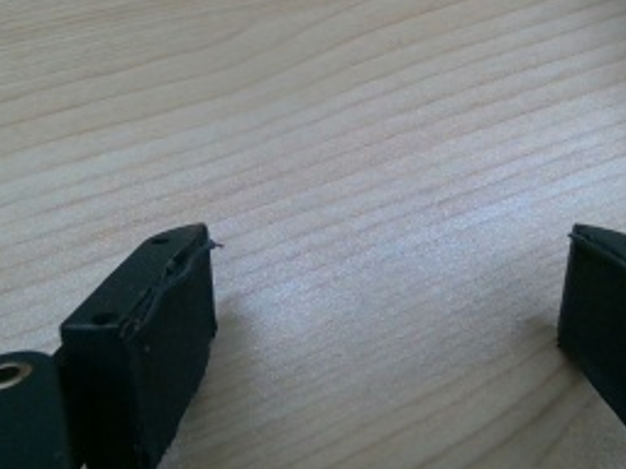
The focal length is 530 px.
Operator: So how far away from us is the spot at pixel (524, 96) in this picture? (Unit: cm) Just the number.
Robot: 13
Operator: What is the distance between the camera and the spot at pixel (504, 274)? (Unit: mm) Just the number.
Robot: 111
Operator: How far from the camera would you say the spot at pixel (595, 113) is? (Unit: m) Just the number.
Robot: 0.13
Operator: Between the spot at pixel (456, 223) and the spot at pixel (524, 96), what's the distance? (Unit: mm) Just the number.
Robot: 44
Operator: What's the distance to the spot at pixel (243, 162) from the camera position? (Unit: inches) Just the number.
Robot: 5
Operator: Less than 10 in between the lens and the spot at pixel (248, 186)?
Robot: yes
